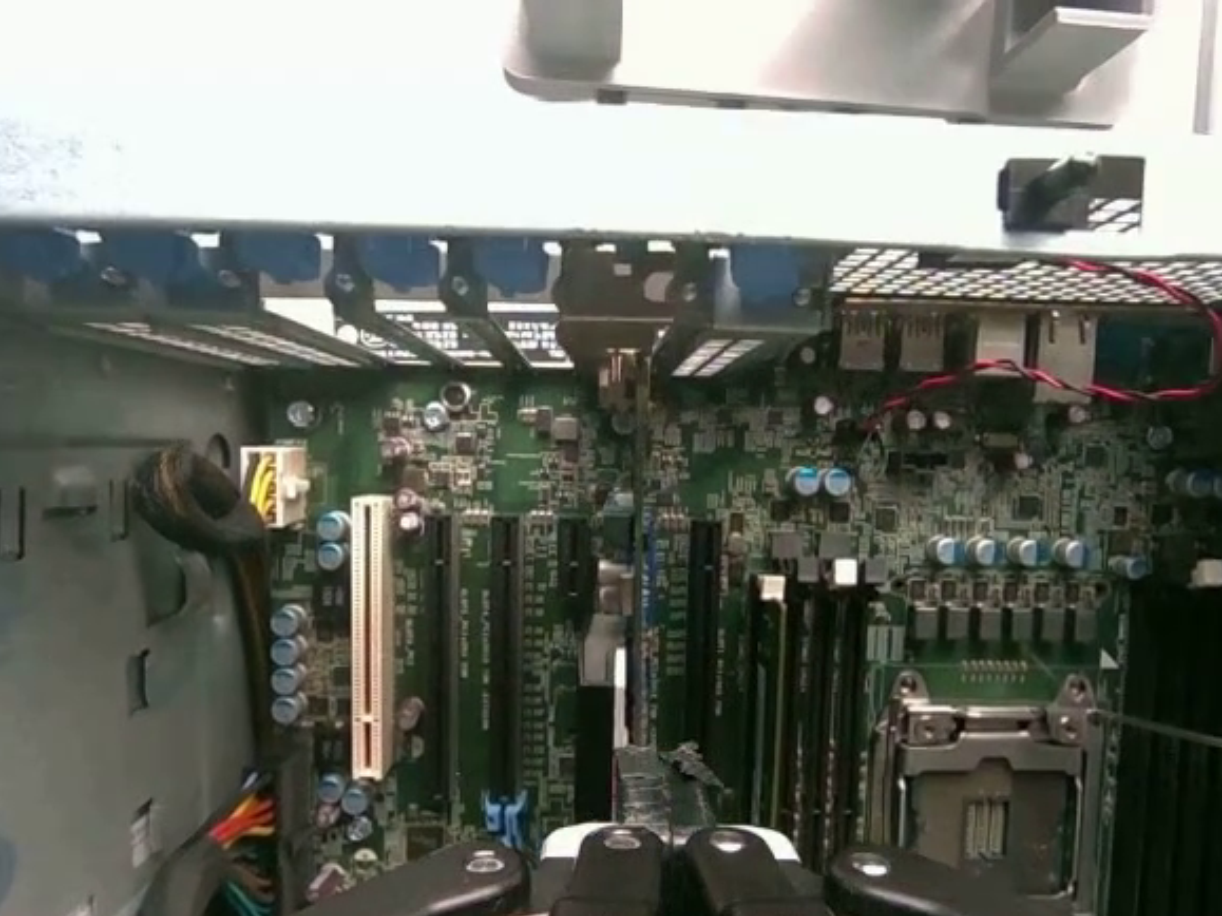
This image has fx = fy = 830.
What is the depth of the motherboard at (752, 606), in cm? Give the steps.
Actual span ≈ 27.4 cm
Edges: (273, 594), (1128, 617)
Apparent span = √((1128 − 273)² + (617 − 594)²) = 855 px
Depth = focal length × actual span / apparent span = 830 × 27.4 / 855 = 26.6 cm
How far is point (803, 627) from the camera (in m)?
0.26
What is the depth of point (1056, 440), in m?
0.26
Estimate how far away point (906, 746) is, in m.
0.26
